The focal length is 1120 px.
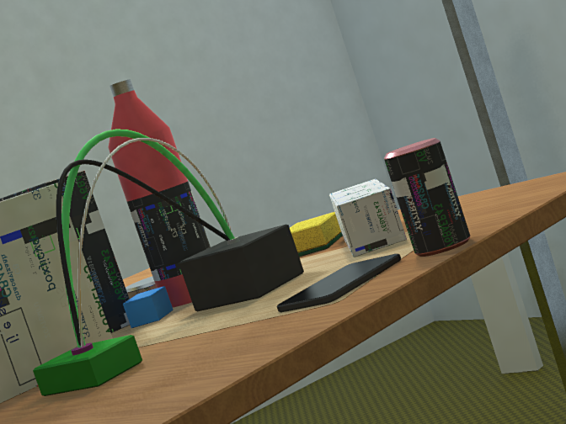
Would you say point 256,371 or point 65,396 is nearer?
point 256,371

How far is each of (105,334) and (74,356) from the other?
0.155 m

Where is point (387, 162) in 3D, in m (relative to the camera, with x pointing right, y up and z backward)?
(0.117, 0.055, -1.255)

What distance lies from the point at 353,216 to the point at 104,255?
0.333m

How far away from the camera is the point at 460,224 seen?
1248mm

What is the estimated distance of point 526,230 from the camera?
51.68 inches

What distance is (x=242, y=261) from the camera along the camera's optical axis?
4.429ft

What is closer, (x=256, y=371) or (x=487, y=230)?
(x=256, y=371)

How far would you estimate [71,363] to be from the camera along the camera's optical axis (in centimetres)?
114.0

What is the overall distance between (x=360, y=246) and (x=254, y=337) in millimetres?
345

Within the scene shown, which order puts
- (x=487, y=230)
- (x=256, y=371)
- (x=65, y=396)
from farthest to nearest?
(x=487, y=230) > (x=65, y=396) > (x=256, y=371)

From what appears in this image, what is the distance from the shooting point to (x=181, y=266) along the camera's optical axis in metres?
1.404

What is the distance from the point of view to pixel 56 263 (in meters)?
1.290

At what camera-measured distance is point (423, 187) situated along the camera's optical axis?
123.5 cm

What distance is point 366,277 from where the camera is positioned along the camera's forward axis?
1220 millimetres

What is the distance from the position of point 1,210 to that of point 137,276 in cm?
86.3

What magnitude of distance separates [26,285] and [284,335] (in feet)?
1.126

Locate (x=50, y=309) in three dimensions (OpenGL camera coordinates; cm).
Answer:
(-26.4, -11.0, -127.6)

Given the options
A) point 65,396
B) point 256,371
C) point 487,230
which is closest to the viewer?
point 256,371

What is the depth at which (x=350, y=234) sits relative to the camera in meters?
1.425

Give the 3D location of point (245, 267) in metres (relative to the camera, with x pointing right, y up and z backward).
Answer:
(-0.045, -0.066, -1.350)

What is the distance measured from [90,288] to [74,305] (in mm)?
130
